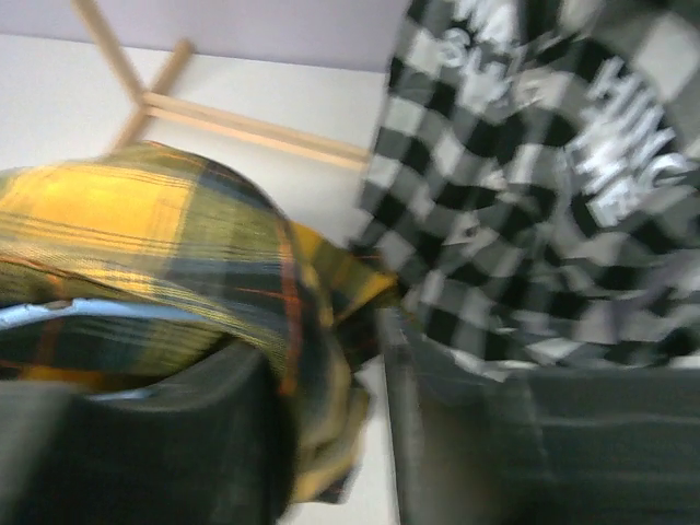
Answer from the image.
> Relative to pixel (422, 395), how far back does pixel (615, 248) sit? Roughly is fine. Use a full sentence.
Along the depth axis, pixel (615, 248) lies beyond pixel (422, 395) by 29 centimeters.
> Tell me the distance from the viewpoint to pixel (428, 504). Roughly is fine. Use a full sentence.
The distance between the lens and pixel (428, 504) is 7 centimeters.
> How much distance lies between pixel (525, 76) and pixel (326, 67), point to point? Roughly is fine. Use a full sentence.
Measured in 3D, the distance from pixel (525, 76) to pixel (326, 67) is 43 centimeters.
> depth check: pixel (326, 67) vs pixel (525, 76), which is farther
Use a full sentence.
Of pixel (326, 67) and pixel (525, 76), the one with the larger depth is pixel (326, 67).
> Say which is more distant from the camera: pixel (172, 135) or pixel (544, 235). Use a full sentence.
Comparing how far pixel (172, 135) and pixel (544, 235) are from the camera, the farther is pixel (172, 135).
